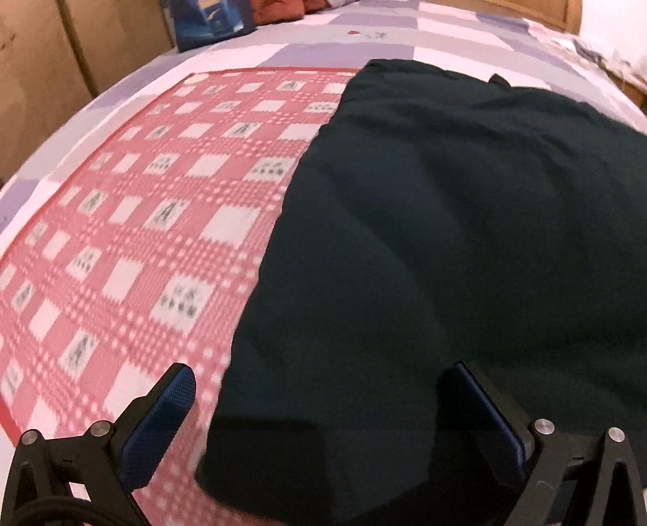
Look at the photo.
farther item, the dark garment at 445,243 vs the surface at 404,365 = The dark garment at 445,243
depth of the surface at 381,226 = 13.0 cm
the surface at 501,312 depth estimate = 10.1 cm
farther from lens, the surface at 459,346 or the surface at 430,187 = The surface at 430,187
the surface at 395,268-the surface at 372,393 closer to camera = The surface at 372,393
